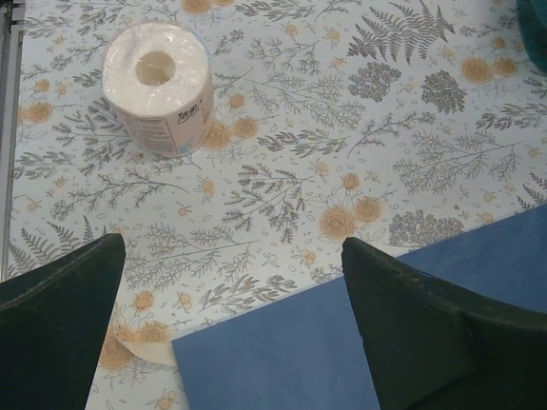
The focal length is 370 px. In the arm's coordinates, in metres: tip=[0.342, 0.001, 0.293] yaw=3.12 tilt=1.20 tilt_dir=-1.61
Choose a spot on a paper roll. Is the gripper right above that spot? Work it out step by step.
Paper roll: at (157, 69)
Going straight down, the gripper lands at: (227, 293)
Gap right in the picture ≈ -0.073 m
Gap up in the picture ≈ 0.209 m
Picture right, in the arm's axes = (cos(yaw), sin(yaw)) = (cos(3.12), sin(3.12)) = (-1.000, 0.022)
Picture up, in the arm's axes = (-sin(yaw), cos(yaw)) = (-0.022, -1.000)
Move = gap right × picture right + gap up × picture up = -0.073 × (-1.000, 0.022) + 0.209 × (-0.022, -1.000) = (0.068, -0.211) m
Target = tip + move = (0.342, 0.001) + (0.068, -0.211) = (0.410, -0.210) m
Distance to move = √(0.068² + (-0.211)²) = 0.222 m
Lined up (within 0.02 m)? 0.222 ≥ 0.02, so no
